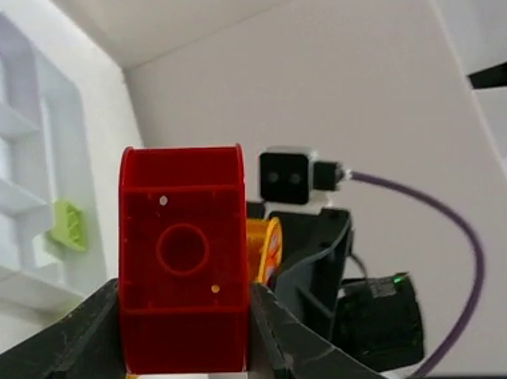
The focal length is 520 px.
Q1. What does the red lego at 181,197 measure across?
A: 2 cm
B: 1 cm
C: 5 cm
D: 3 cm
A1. D

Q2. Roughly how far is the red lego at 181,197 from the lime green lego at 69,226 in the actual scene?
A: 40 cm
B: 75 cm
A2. A

